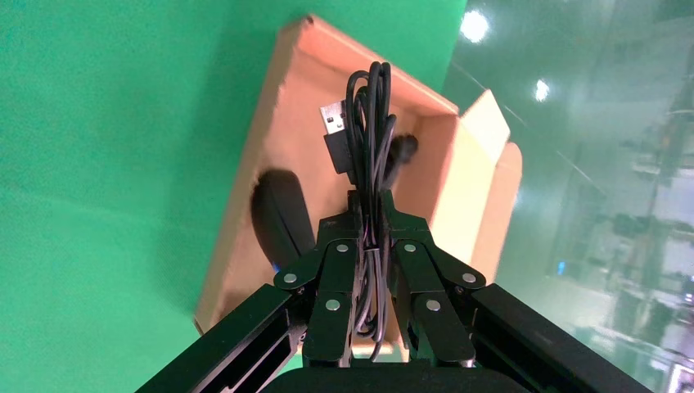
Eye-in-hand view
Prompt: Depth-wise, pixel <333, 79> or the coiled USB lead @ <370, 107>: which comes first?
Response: coiled USB lead @ <370, 107>

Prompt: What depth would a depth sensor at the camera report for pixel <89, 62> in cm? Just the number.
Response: 21.8

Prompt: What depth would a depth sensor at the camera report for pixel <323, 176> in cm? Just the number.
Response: 32.6

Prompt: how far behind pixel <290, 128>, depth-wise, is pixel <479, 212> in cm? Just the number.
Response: 18.2

